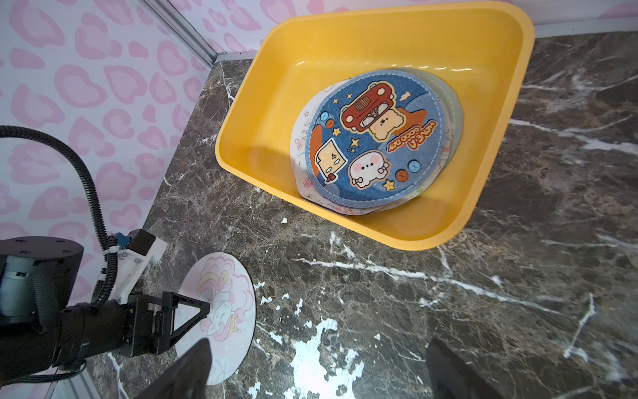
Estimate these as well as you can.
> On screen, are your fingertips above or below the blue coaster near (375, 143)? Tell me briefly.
The fingertips appear below the blue coaster near (375, 143) in the photo.
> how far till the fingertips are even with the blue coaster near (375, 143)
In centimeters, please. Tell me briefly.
Roughly 22.2 centimeters ahead of the tips.
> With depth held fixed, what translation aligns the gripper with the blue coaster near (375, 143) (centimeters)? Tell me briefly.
The move is 6.9 centimeters to the right and 2.1 centimeters up.
